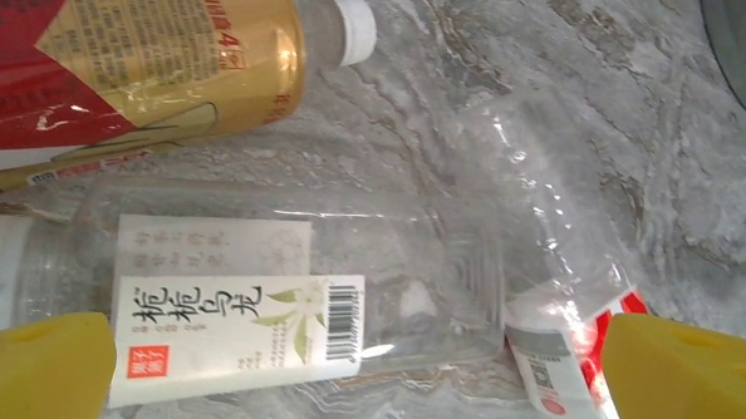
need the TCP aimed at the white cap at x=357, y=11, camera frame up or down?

up

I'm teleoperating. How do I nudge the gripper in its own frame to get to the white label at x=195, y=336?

left: 4.9 cm; down: 4.2 cm; forward: 4.2 cm

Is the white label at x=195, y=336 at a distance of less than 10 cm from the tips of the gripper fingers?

yes

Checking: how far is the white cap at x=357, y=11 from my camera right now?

20.4 cm

